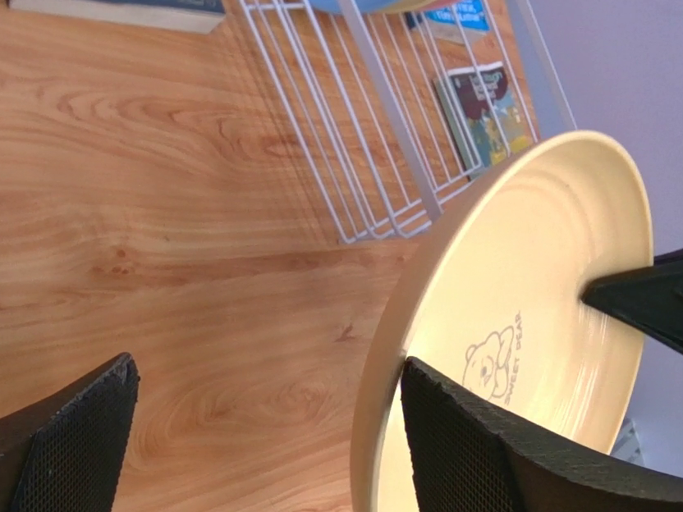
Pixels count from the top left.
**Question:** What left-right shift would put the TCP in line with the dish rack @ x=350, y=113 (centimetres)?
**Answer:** 7.1 centimetres to the right

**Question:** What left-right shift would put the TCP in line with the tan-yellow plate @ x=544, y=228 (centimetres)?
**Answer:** 11.4 centimetres to the right

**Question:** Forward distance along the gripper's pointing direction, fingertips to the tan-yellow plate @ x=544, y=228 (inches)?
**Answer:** 3.3 inches

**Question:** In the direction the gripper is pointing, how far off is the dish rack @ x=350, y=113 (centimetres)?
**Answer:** 35.6 centimetres

